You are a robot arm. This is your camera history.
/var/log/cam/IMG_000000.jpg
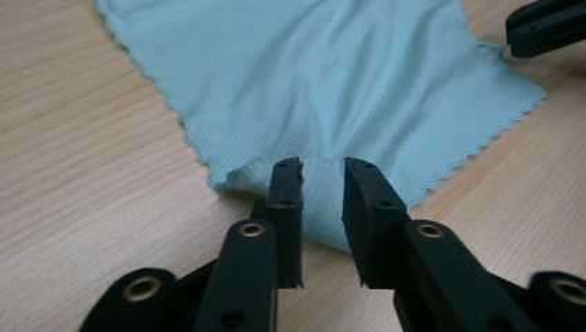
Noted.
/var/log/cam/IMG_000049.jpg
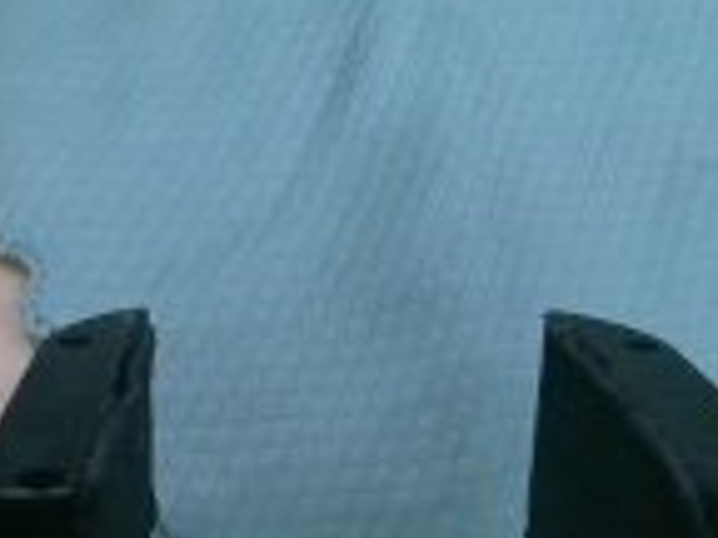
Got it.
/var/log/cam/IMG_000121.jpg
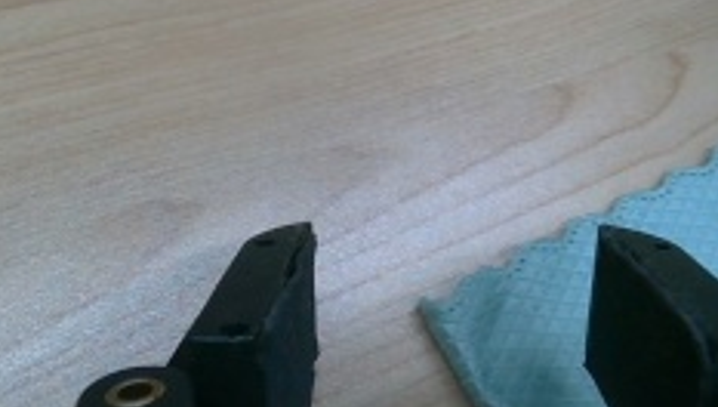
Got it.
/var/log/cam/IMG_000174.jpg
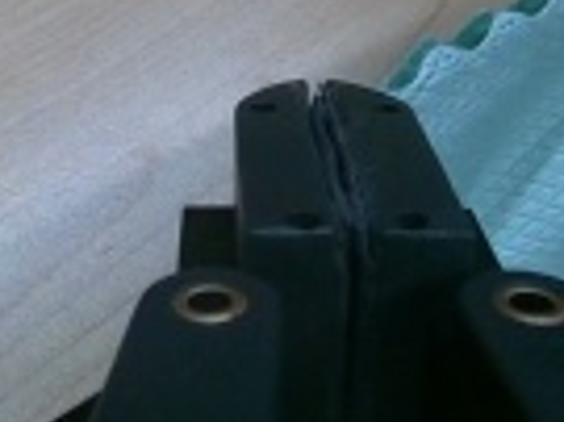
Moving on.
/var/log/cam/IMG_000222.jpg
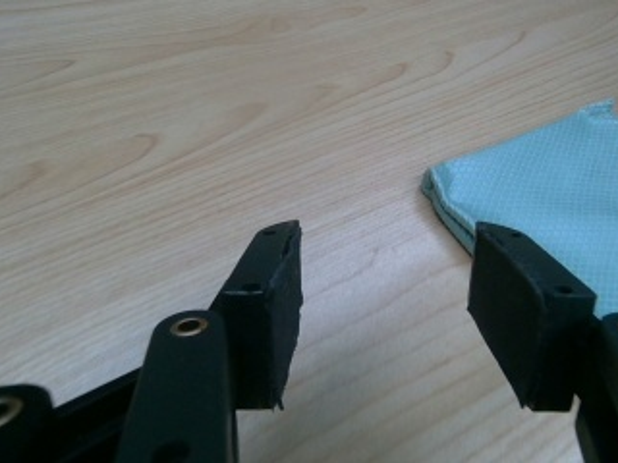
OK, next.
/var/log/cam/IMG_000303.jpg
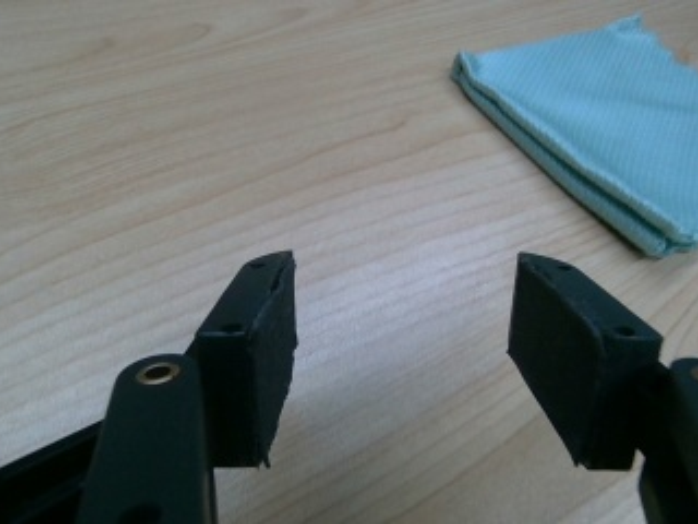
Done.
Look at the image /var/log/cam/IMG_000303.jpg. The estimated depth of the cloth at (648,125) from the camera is 0.209 m.
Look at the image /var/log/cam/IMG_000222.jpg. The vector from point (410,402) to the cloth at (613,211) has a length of 0.131 m.
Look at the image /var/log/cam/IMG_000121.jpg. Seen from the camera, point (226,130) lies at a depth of 0.127 m.
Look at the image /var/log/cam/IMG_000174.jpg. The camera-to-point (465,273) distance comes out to 0.080 m.
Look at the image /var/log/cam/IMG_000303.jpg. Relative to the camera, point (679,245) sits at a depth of 0.163 m.
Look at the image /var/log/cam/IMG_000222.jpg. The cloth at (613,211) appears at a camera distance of 0.175 m.
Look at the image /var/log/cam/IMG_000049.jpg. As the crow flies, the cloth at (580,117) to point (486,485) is 0.056 m.
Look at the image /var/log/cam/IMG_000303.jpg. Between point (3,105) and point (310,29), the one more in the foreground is point (3,105).
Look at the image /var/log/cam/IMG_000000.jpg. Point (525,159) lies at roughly 0.181 m from the camera.
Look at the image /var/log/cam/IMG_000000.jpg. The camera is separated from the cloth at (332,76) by 0.194 m.
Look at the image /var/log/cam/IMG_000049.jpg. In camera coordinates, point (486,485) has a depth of 0.124 m.
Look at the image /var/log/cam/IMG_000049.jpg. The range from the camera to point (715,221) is 0.147 m.
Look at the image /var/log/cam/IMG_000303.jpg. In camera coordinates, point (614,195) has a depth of 0.170 m.
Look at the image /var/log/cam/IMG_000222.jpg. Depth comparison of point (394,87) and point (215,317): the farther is point (394,87).
